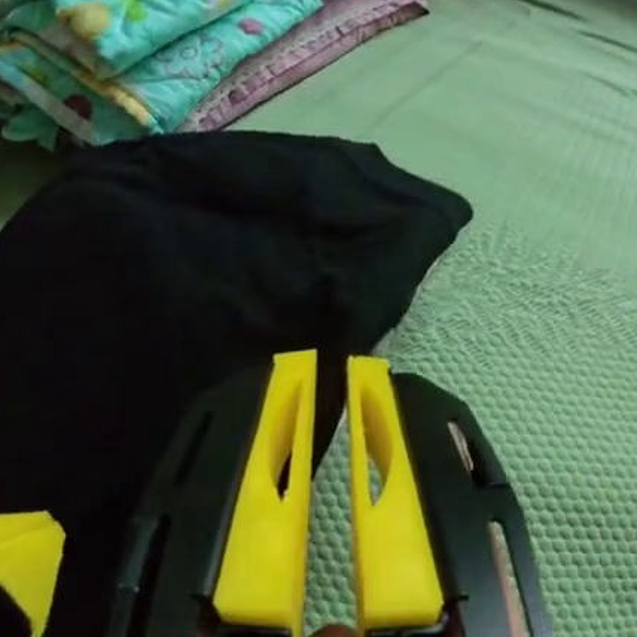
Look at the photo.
- If you measured from the camera, would the spot at x=496, y=402 or the spot at x=551, y=67 be closer?
- The spot at x=496, y=402
- Is the camera more than 29 inches away from the spot at x=221, y=122? (Y/N)
- N
- Now determine: the spot at x=587, y=479 or the spot at x=209, y=63, which is farther from the camera?
- The spot at x=209, y=63
- Depth ordering question: the spot at x=259, y=82 in front of the spot at x=542, y=499 relative to the camera? (Y/N)
- N
